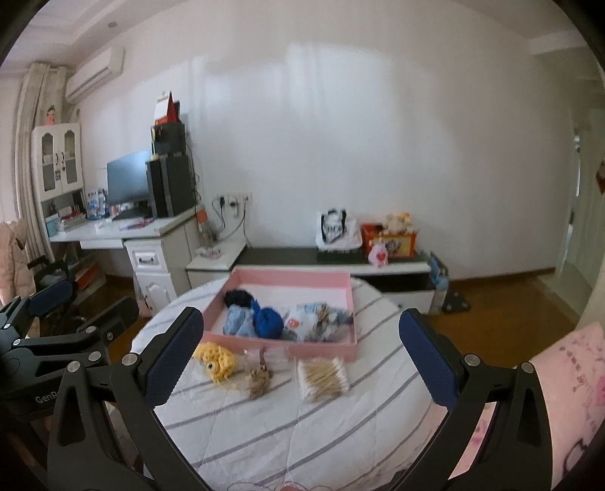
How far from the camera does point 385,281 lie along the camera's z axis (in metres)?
1.332

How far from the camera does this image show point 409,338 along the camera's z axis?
9.1 cm

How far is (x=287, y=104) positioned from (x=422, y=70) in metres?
1.012

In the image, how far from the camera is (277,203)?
1.548 m

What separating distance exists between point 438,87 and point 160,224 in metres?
2.034

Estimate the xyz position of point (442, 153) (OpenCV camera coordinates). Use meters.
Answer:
(1.001, -0.630, 1.333)

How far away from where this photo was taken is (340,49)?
113.8 centimetres

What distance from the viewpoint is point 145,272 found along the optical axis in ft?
3.836

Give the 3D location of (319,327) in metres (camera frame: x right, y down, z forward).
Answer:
(0.033, 0.141, 0.373)

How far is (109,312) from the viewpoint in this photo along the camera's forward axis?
0.091m

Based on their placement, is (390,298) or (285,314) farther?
(390,298)

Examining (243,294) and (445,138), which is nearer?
(243,294)

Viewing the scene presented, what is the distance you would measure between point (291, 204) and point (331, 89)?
82.9cm

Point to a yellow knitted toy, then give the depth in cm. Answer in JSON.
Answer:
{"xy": [217, 361], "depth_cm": 31.5}

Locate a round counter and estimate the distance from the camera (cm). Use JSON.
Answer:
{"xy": [287, 427], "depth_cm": 23.9}

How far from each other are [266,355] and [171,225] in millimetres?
1136

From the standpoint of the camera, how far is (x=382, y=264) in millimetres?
1315

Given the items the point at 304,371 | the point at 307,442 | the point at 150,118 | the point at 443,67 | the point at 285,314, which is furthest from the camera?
the point at 150,118

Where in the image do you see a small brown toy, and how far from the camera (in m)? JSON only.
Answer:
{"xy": [258, 382], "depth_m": 0.294}

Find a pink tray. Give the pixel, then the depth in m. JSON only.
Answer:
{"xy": [342, 287], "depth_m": 0.561}

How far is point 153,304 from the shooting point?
1263 millimetres
